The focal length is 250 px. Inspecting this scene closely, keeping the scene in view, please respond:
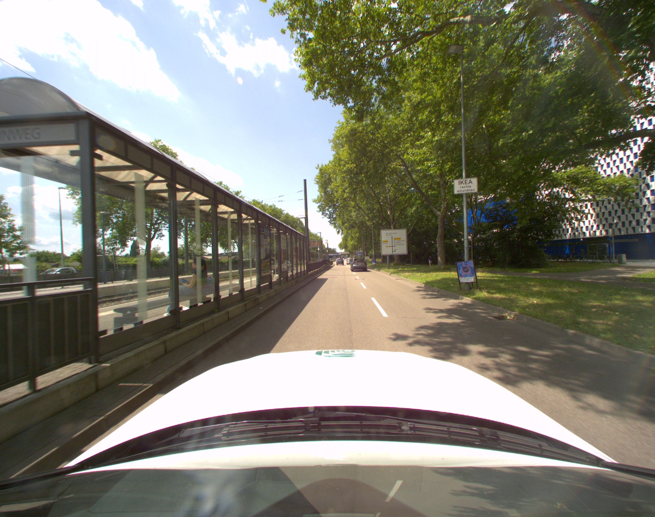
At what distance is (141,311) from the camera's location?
3494mm

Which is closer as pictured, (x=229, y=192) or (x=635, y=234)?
(x=229, y=192)

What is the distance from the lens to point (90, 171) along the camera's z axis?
111 inches

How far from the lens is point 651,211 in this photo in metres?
26.8

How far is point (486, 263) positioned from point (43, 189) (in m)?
36.4

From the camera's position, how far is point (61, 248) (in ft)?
85.9

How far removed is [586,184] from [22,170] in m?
31.8

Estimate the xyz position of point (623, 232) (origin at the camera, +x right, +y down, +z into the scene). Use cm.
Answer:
(3506, -286, 2945)

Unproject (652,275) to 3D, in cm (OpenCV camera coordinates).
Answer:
(1950, 111, 1490)

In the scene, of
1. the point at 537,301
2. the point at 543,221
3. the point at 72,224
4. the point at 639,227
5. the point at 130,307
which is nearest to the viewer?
the point at 130,307

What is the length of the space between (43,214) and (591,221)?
49331 mm

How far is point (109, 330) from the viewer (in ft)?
9.79

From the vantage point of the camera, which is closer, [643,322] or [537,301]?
[643,322]

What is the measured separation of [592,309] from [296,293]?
9.08 metres

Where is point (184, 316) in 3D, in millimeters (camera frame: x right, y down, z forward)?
(-2646, 1048, 4389)

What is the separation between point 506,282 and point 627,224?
32.5 m

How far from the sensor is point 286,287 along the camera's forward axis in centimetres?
1124

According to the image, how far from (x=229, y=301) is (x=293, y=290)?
4.73 m

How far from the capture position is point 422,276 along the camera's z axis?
16.9 meters

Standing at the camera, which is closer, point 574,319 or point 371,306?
point 574,319

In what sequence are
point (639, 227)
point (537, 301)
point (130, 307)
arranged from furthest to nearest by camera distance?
1. point (639, 227)
2. point (537, 301)
3. point (130, 307)

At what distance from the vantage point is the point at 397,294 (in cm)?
1034

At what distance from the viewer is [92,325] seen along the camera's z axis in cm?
277
